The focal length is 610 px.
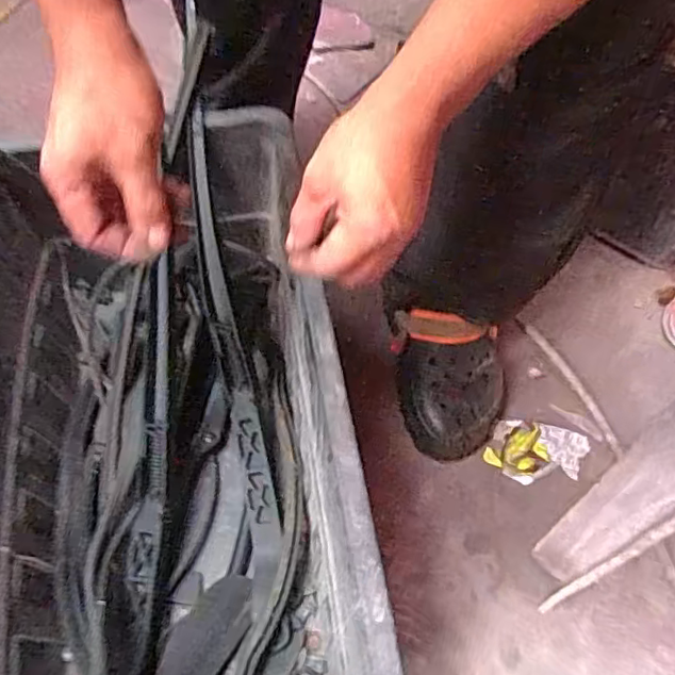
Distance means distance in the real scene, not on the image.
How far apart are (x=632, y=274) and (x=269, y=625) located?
26.02 inches

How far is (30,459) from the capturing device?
545 millimetres

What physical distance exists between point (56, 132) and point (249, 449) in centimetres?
36.4

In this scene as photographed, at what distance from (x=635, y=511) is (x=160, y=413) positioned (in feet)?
1.397

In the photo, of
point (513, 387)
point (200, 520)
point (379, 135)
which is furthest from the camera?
point (513, 387)

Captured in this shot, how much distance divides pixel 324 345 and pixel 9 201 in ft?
1.273

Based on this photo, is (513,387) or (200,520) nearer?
(200,520)

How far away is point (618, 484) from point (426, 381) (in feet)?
0.760

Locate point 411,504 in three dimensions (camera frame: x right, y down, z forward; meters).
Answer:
(0.078, 0.182, 0.666)

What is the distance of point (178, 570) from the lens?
0.593 meters

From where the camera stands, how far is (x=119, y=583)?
53.7 cm

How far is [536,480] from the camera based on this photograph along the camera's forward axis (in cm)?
70.9

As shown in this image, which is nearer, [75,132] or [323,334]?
[75,132]

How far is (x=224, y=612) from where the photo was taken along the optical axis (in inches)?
22.22

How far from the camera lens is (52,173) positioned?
13.86 inches

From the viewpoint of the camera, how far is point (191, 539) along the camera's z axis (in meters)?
0.612

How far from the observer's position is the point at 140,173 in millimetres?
357

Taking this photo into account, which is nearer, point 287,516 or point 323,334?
point 323,334

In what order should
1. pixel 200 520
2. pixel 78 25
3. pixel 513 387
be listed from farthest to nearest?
pixel 513 387
pixel 200 520
pixel 78 25

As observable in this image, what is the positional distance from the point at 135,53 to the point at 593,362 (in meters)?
0.663

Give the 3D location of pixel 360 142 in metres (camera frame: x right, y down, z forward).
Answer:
(0.012, -0.117, 0.382)

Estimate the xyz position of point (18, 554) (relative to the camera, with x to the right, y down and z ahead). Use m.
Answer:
(-0.275, 0.187, 0.495)

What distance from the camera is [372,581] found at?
0.386 m
